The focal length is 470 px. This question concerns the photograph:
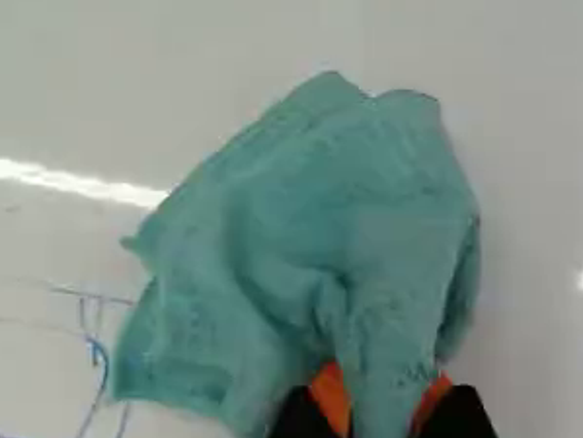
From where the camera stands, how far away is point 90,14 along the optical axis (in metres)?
0.312

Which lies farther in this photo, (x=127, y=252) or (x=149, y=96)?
(x=149, y=96)

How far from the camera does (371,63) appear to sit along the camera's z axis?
26.7cm

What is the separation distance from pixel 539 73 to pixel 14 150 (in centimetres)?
28.1

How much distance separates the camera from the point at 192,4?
30.3 cm

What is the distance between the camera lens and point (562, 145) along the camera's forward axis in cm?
22.7

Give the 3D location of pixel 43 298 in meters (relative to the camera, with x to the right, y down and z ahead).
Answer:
(-0.116, 0.040, 0.241)

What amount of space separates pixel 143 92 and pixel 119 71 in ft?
0.068

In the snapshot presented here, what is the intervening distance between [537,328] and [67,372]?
0.216 meters

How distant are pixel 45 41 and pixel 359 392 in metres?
0.282

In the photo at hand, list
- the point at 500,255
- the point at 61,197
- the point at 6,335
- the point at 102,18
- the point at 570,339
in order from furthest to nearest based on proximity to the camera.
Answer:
the point at 102,18 → the point at 61,197 → the point at 6,335 → the point at 500,255 → the point at 570,339

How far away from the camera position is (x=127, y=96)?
11.15 inches

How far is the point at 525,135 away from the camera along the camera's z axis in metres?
0.233

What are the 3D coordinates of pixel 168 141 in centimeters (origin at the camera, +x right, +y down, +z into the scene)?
(-6.2, -3.9, 26.7)

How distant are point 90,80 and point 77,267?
0.109m

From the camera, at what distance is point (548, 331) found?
190mm

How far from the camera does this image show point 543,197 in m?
0.217

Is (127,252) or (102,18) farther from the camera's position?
(102,18)

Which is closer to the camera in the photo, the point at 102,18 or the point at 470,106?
the point at 470,106

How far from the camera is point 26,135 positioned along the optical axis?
283 mm

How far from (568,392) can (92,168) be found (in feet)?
0.844

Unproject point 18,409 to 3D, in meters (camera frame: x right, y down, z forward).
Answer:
(-0.121, 0.086, 0.220)

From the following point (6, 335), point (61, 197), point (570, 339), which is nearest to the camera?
point (570, 339)
